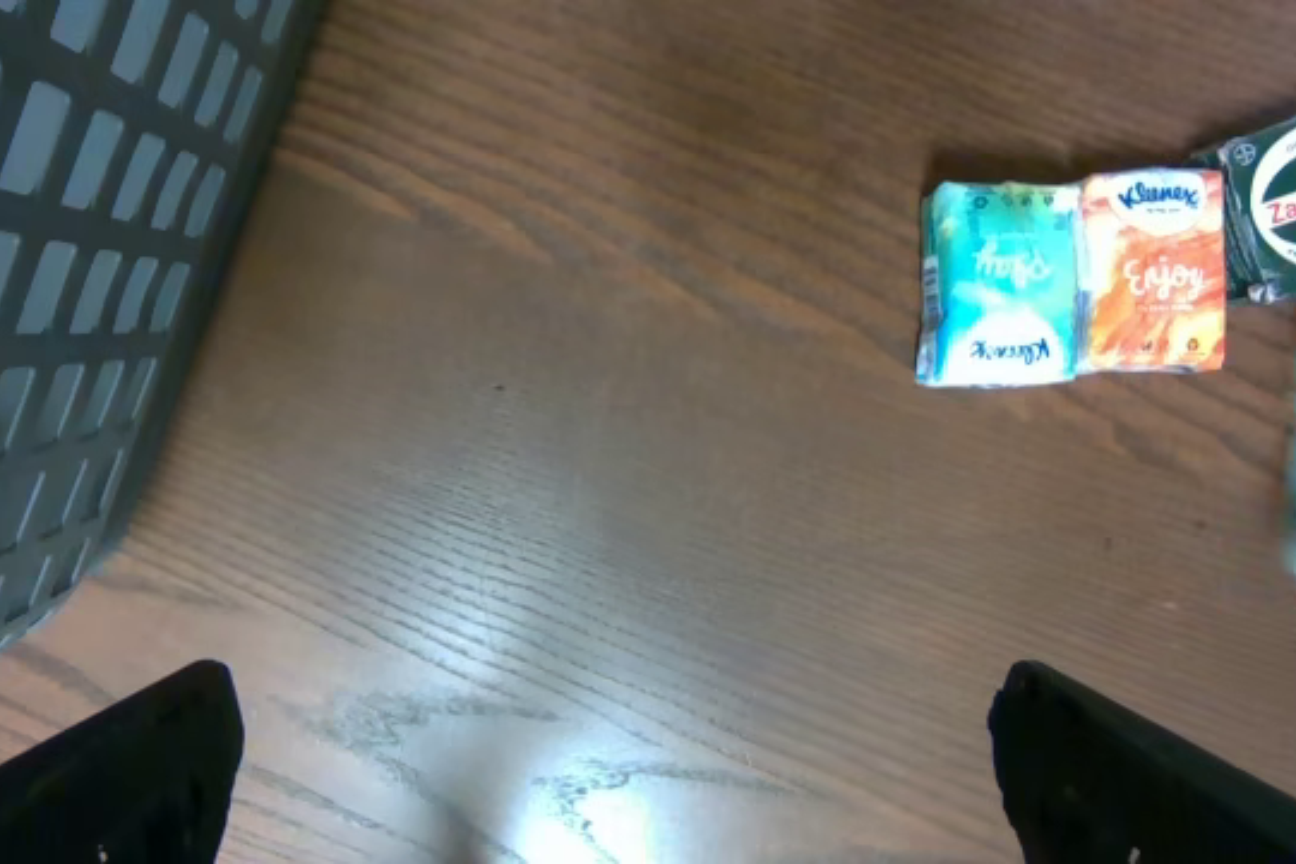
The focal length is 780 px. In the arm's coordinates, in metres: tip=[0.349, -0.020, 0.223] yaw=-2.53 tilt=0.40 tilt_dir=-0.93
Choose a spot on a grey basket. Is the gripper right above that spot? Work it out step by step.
Grey basket: pixel (30, 286)
Spot straight below the gripper: (612, 482)
Offset right in the picture ≈ -0.150 m
Offset up in the picture ≈ 0.063 m
Picture right, in the arm's axes = (cos(yaw), sin(yaw)) = (cos(-2.53), sin(-2.53)) = (-0.819, -0.574)
Picture up, in the arm's axes = (-sin(yaw), cos(yaw)) = (0.574, -0.819)
Move = offset right × picture right + offset up × picture up = -0.150 × (-0.819, -0.574) + 0.063 × (0.574, -0.819) = (0.159, 0.035) m
Target = tip + move = (0.349, -0.020) + (0.159, 0.035) = (0.508, 0.015) m
Length of the move = √(0.159² + 0.035²) = 0.163 m
Lined up (within 0.02 m)? 0.163 ≥ 0.02, so no
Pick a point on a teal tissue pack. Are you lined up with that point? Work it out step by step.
Teal tissue pack: pixel (1002, 284)
Spot straight below the gripper: (612, 482)
Offset right in the picture ≈ 0.141 m
Offset up in the picture ≈ 0.079 m
Picture right, in the arm's axes = (cos(yaw), sin(yaw)) = (cos(-2.53), sin(-2.53)) = (-0.819, -0.574)
Picture up, in the arm's axes = (-sin(yaw), cos(yaw)) = (0.574, -0.819)
Move = offset right × picture right + offset up × picture up = 0.141 × (-0.819, -0.574) + 0.079 × (0.574, -0.819) = (-0.070, -0.146) m
Target = tip + move = (0.349, -0.020) + (-0.070, -0.146) = (0.279, -0.166) m
Length of the move = √((-0.070)² + (-0.146)²) = 0.162 m
Lined up (within 0.02 m)? 0.162 ≥ 0.02, so no
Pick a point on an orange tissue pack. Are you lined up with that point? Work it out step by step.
Orange tissue pack: pixel (1153, 272)
Spot straight below the gripper: (612, 482)
Offset right in the picture ≈ 0.195 m
Offset up in the picture ≈ 0.084 m
Picture right, in the arm's axes = (cos(yaw), sin(yaw)) = (cos(-2.53), sin(-2.53)) = (-0.819, -0.574)
Picture up, in the arm's axes = (-sin(yaw), cos(yaw)) = (0.574, -0.819)
Move = offset right × picture right + offset up × picture up = 0.195 × (-0.819, -0.574) + 0.084 × (0.574, -0.819) = (-0.111, -0.181) m
Target = tip + move = (0.349, -0.020) + (-0.111, -0.181) = (0.238, -0.201) m
Length of the move = √((-0.111)² + (-0.181)²) = 0.212 m
Lined up (within 0.02 m)? 0.212 ≥ 0.02, so no
